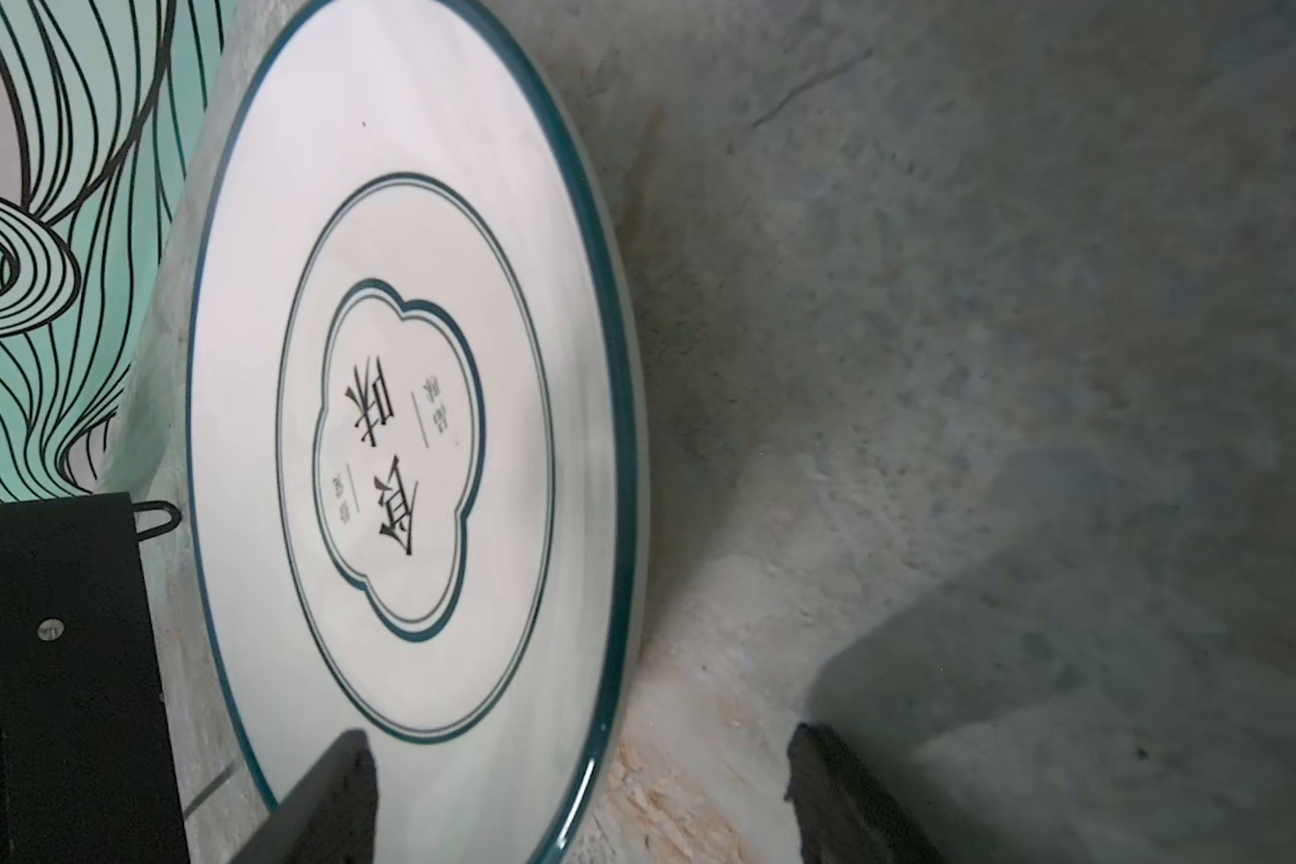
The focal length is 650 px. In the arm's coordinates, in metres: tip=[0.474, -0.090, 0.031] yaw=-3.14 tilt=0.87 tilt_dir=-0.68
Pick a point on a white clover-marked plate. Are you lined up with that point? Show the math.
White clover-marked plate: at (416, 405)
Going straight down, the gripper lands at: (608, 750)
Gap right in the picture ≈ -0.069 m
Gap up in the picture ≈ 0.051 m
Picture right, in the arm's axes = (cos(yaw), sin(yaw)) = (cos(-3.14), sin(-3.14)) = (-1.000, -0.002)
Picture up, in the arm's axes = (-sin(yaw), cos(yaw)) = (0.002, -1.000)
Move = gap right × picture right + gap up × picture up = -0.069 × (-1.000, -0.002) + 0.051 × (0.002, -1.000) = (0.069, -0.051) m
Target = tip + move = (0.474, -0.090) + (0.069, -0.051) = (0.543, -0.141) m
Distance to move = √(0.069² + (-0.051)²) = 0.086 m
Lined up (within 0.02 m)? 0.086 ≥ 0.02, so no
